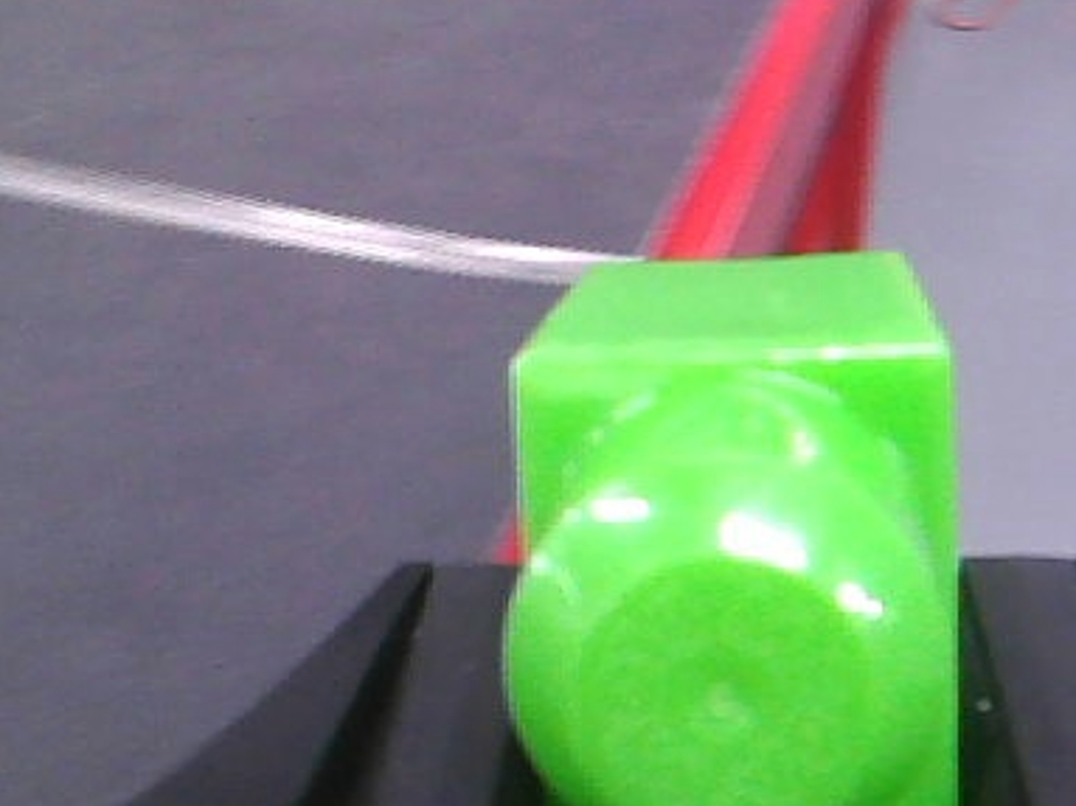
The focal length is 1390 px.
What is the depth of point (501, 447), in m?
0.524
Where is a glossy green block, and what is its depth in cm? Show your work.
Location: (734, 622)
Edges: (509, 624), (956, 624)
Apparent span = 956 - 509 = 447 px
True span ≈ 2.9 cm
Distance from the camera = focal length × true span / apparent span = 1390 × 2.9 / 447 = 9.0 cm
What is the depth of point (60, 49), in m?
0.830
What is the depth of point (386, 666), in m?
0.104
